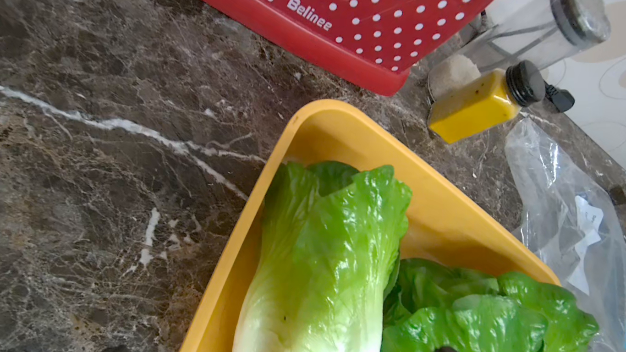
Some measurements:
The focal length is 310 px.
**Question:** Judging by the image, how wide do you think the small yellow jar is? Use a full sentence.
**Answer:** Side to side, the width of the small yellow jar is about 2.0 inches.

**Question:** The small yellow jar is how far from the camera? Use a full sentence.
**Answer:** Looking through the camera, the small yellow jar is about 12.9 inches away.

